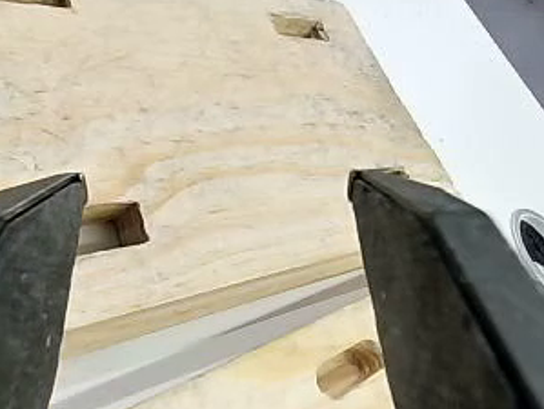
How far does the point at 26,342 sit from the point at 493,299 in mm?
60

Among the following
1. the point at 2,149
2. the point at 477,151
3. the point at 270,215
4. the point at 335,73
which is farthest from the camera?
the point at 477,151

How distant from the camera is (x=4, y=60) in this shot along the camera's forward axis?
5.94 inches

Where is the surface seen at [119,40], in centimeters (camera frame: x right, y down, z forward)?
(-5.3, -5.6, 18.2)

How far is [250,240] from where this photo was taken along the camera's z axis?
172mm

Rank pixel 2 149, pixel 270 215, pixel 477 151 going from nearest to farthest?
pixel 2 149 → pixel 270 215 → pixel 477 151

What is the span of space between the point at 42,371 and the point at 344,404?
0.11 meters

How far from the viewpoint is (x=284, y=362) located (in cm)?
16.4

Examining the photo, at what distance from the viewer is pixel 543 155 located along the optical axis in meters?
0.41

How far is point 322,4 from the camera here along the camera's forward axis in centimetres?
28.0

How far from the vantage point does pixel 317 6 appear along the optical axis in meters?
0.28

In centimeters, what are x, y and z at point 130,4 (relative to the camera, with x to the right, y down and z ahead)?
(-5.2, -7.4, 19.5)

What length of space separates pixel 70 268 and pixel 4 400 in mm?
28

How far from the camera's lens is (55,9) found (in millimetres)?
172

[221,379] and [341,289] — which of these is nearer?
[221,379]

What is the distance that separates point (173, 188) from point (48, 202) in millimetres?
82

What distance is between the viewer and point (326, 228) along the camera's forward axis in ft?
0.64

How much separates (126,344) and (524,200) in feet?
0.92

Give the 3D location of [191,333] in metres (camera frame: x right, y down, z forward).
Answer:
(-0.026, 0.041, 0.177)

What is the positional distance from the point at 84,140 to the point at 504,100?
0.35 m

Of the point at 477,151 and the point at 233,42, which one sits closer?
the point at 233,42

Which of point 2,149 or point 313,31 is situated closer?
point 2,149

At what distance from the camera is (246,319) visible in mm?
189
